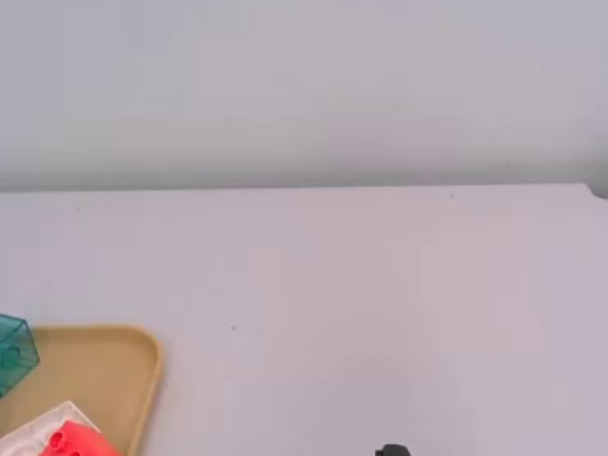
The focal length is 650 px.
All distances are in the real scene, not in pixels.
[request] Distance of the spot at (299, 428) relative to the spot at (17, 70)?
[reply] 15.6 inches
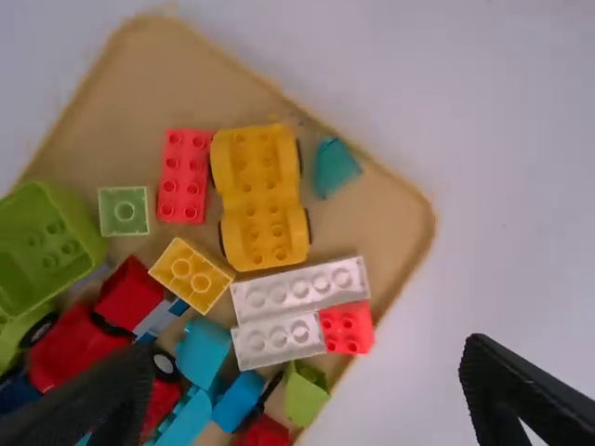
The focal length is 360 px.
[request] Distance of the spot at (71, 392) relative to the red brick at pixel (184, 176)?
[reply] 8.3 inches
